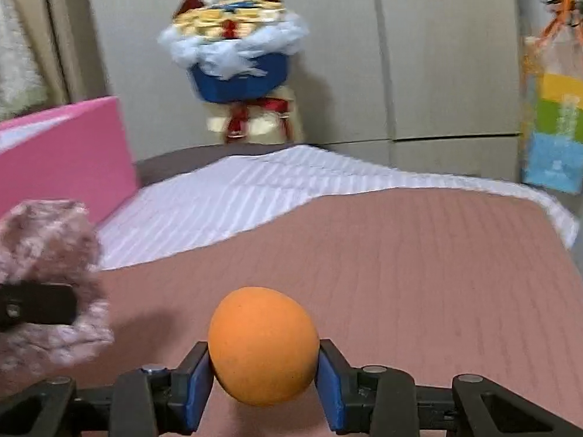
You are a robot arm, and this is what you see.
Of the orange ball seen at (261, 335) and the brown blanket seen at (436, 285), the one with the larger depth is the brown blanket.
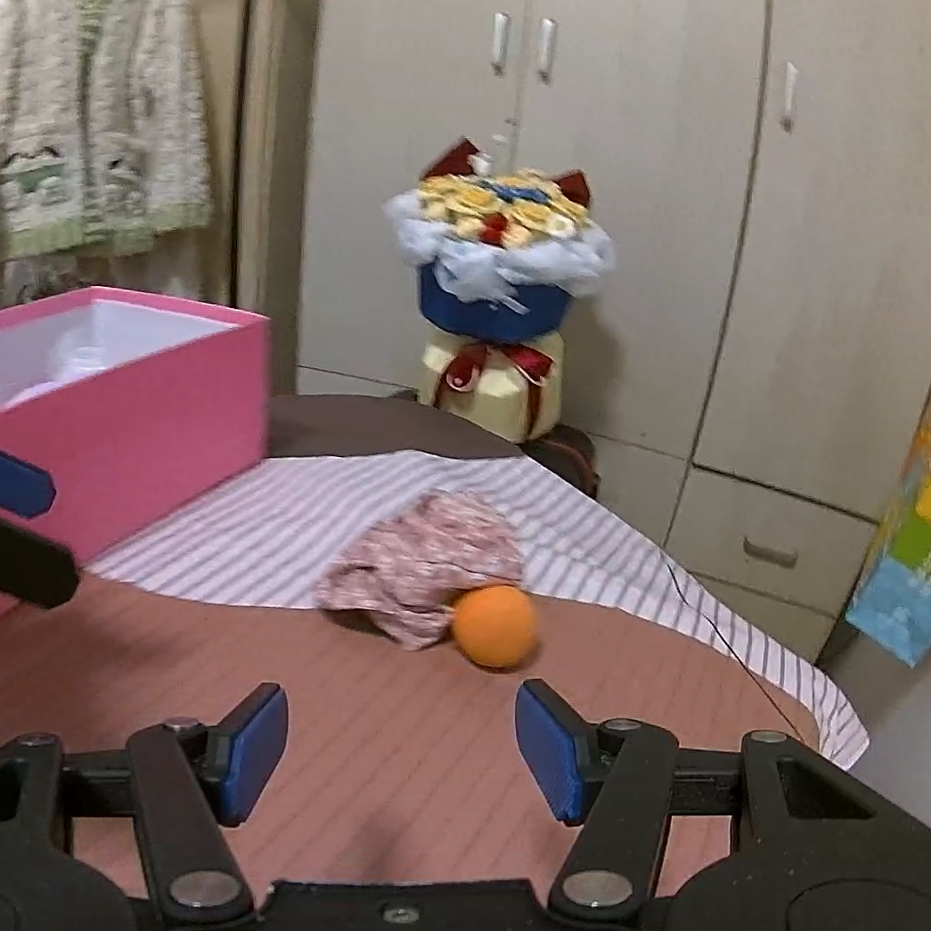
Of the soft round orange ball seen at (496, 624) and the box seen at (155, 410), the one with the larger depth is the box.
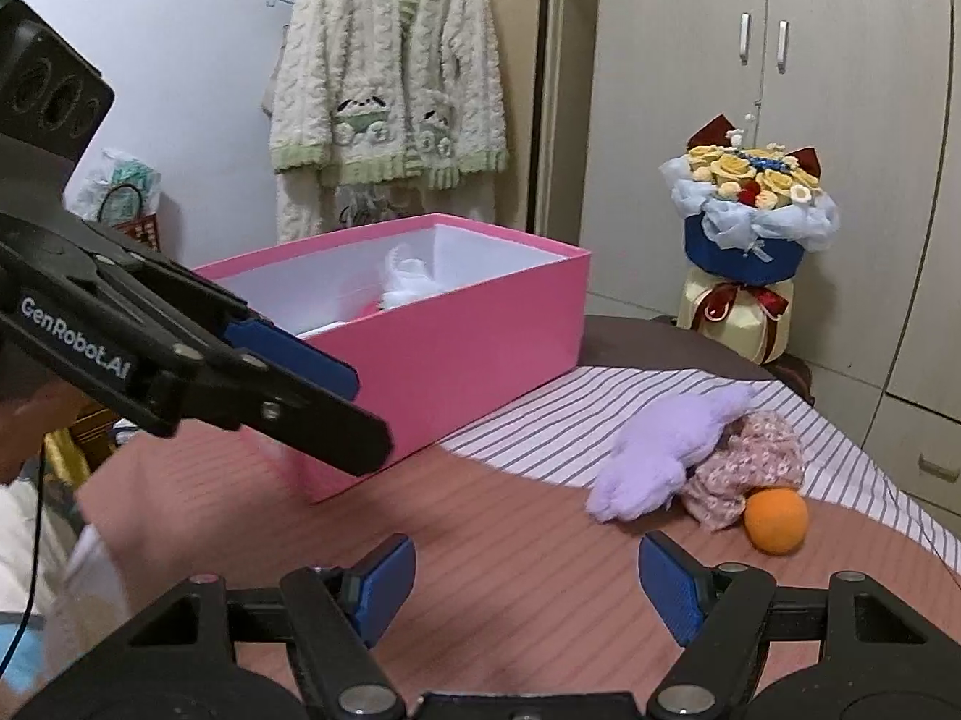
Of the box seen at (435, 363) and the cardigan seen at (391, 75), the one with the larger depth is the cardigan.
